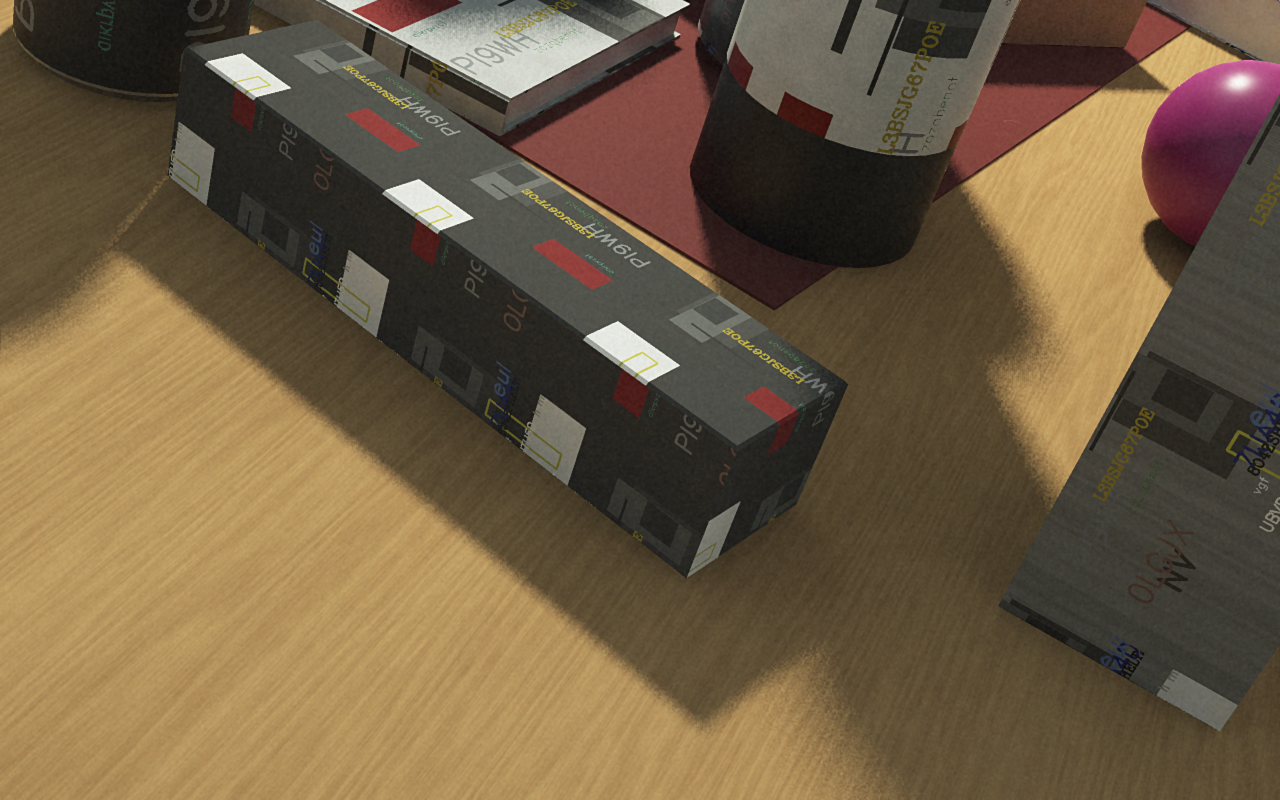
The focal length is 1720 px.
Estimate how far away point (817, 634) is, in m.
0.389
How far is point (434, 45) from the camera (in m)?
0.536
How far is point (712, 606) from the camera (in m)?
0.387
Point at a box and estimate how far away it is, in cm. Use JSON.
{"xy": [505, 289], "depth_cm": 39.6}
